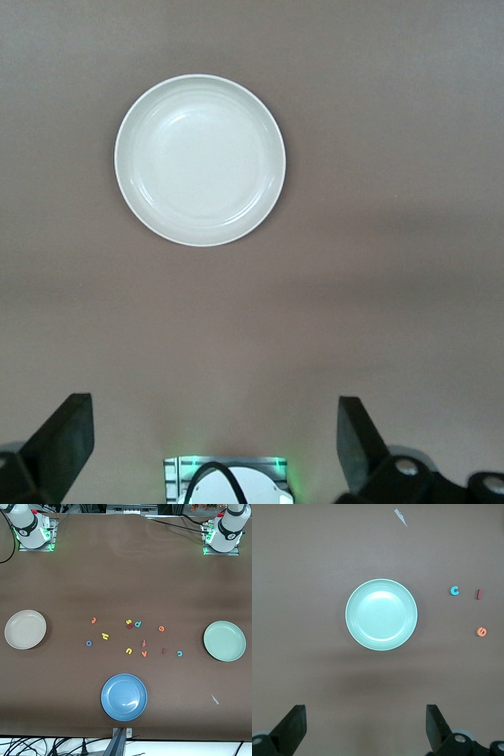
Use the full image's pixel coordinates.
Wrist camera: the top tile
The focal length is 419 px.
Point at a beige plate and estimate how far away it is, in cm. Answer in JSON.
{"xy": [200, 159], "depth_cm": 50.4}
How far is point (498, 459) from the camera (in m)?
0.66
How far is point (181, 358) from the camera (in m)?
0.59
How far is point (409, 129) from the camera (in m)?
0.50
